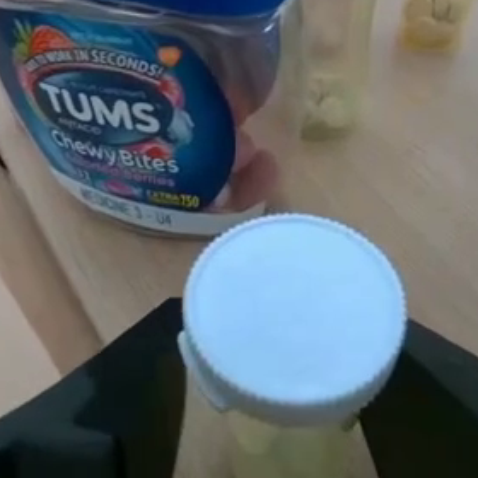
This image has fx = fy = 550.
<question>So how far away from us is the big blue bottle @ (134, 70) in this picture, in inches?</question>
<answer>4.3</answer>
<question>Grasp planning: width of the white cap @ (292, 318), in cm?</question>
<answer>2.8</answer>
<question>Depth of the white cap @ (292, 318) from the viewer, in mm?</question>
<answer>71</answer>
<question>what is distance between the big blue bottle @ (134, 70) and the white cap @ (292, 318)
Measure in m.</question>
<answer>0.062</answer>
